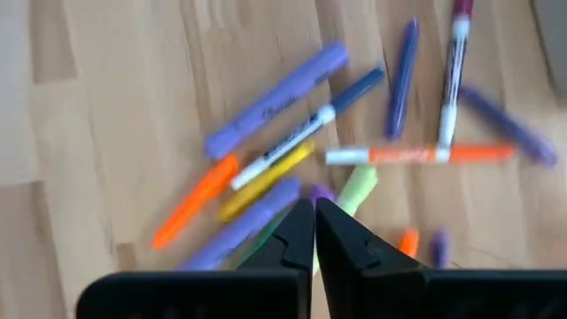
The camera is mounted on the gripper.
How far does the camera sit from the spot at pixel (501,169) in millimetres?
215

The spot at pixel (130,107) is how far from the camera in millimetres?
206

Estimate how far from the lens the spot at pixel (416,69) is. I need it in millimetres.
212

